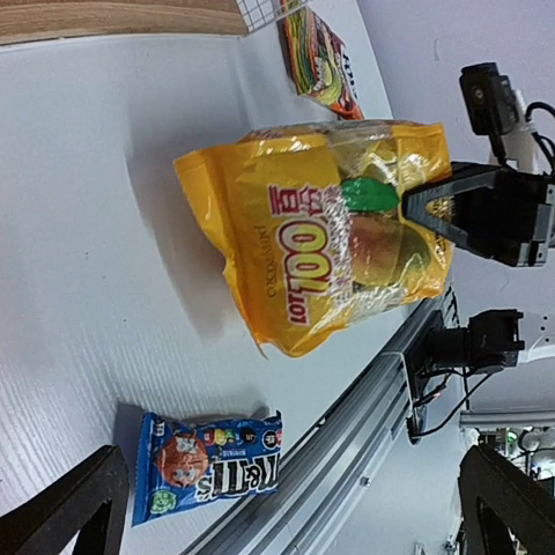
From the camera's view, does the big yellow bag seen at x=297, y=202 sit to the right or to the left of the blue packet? Right
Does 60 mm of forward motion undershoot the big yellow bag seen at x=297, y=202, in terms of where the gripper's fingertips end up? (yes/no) Yes
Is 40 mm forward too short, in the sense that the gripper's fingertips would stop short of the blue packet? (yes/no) Yes
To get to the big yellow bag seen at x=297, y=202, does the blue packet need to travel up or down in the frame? Up
